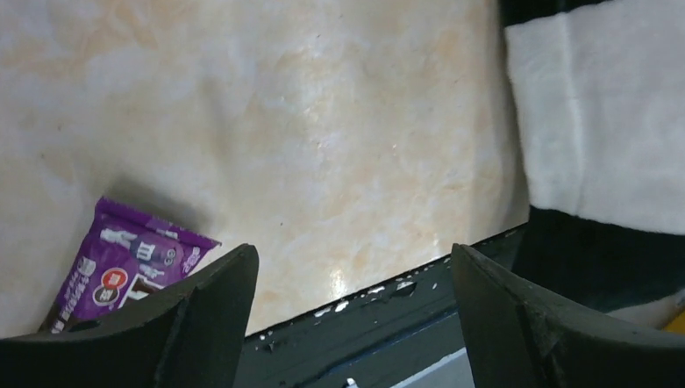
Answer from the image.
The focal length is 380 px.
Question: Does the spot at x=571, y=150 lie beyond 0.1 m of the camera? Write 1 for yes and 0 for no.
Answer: 1

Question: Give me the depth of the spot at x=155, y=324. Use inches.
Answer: ~2.9 in

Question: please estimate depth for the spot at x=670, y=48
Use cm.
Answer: ~19.4 cm

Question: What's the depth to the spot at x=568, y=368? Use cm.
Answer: ~6.6 cm

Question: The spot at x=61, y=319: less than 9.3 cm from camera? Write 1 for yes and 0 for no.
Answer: 0

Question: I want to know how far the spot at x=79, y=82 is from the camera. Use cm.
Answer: ~17.8 cm

